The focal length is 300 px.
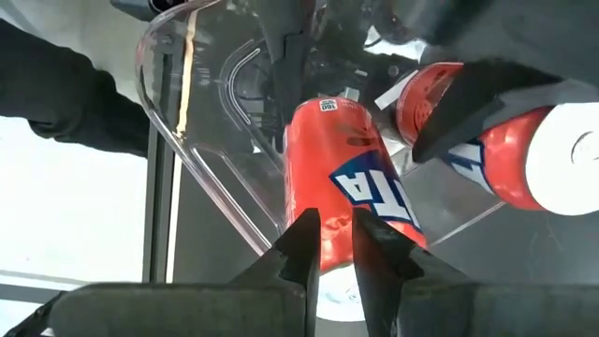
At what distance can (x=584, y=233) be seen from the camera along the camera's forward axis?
25.7cm

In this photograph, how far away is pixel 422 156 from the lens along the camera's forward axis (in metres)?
0.15

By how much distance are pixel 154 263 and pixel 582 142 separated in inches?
11.19

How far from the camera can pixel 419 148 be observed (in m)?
0.15

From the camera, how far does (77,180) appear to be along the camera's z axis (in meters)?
1.02

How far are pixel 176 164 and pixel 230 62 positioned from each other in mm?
89

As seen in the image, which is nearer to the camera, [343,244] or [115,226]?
[343,244]

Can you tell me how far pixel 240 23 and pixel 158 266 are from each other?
20.5cm

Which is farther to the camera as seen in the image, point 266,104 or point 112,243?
point 112,243

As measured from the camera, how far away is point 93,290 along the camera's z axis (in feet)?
0.11

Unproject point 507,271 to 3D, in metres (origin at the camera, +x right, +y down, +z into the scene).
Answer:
(0.180, 0.090, 0.264)

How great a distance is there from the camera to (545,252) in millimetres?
260

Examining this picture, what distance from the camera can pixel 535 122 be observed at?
107mm

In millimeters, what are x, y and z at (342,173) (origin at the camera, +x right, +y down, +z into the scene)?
(16, 2, 127)

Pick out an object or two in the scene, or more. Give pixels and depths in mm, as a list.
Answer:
- tilted Fanta can [351,178]: 125 mm

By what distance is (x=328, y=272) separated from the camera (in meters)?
0.11

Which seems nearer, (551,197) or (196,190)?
(551,197)

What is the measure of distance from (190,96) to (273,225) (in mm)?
118
